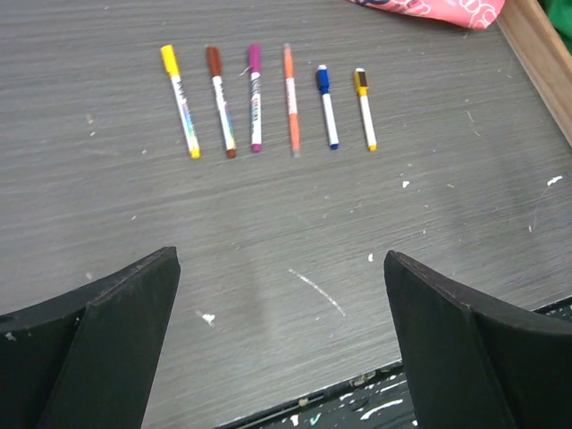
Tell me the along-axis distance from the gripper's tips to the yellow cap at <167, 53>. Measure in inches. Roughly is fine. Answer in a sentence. Looking down the gripper's axis, the fingertips are behind the yellow cap at <167, 53> by 12 in.
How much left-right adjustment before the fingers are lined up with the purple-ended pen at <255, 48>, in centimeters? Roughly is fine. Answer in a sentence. The arm's lateral step to align the jaws with the purple-ended pen at <255, 48> is 4 cm left.
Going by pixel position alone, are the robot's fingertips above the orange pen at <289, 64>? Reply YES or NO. NO.
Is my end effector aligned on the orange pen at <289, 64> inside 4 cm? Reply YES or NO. NO
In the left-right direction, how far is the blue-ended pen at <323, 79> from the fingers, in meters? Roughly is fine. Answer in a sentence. The side-to-side move that centers the gripper on the blue-ended pen at <323, 79> is 0.05 m right.
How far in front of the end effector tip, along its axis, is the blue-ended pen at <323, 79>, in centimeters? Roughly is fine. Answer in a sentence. The fingertips would come level with the blue-ended pen at <323, 79> after a forward move of 32 cm.
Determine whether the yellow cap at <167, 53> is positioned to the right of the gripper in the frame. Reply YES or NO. NO
